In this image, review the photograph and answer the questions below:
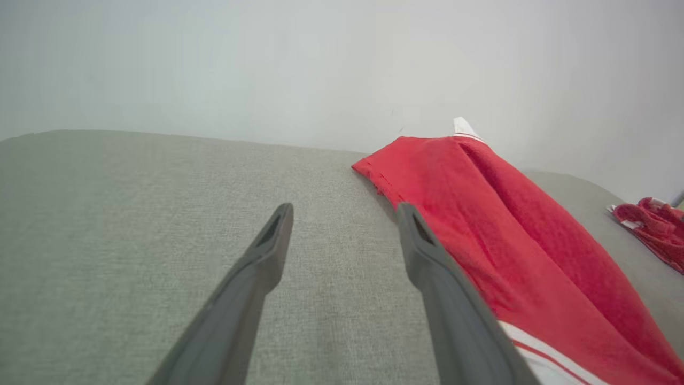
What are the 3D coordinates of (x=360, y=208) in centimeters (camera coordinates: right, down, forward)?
(1.9, 0.5, 26.5)

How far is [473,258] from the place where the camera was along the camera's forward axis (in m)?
0.19

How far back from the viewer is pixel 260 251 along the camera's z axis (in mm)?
82

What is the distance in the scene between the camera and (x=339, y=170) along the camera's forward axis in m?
0.32

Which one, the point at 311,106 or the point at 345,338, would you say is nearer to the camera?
the point at 345,338

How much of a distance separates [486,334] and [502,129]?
0.65 metres

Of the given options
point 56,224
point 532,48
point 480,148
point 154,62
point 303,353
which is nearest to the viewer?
point 303,353

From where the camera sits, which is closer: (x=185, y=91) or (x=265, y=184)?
(x=265, y=184)

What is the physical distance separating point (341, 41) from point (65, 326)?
0.48 metres

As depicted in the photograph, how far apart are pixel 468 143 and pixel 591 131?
24.70 inches

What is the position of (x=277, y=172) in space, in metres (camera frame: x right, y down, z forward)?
(-0.073, -0.035, 0.290)

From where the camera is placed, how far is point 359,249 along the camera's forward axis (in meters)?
0.22

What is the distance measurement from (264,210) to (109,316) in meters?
0.13

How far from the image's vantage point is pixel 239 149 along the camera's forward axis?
1.066ft

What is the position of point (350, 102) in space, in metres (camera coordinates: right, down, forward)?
(0.016, -0.193, 0.491)

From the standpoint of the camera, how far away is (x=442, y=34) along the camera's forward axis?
1.496 ft

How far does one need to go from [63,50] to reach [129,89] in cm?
10.4

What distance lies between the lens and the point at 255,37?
0.41m

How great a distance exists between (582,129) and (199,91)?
0.86m

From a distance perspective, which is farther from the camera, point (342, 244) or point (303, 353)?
point (342, 244)

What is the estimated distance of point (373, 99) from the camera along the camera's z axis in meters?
0.50

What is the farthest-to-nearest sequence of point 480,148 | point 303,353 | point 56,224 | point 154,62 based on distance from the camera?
point 154,62 → point 480,148 → point 56,224 → point 303,353

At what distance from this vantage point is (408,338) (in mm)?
167
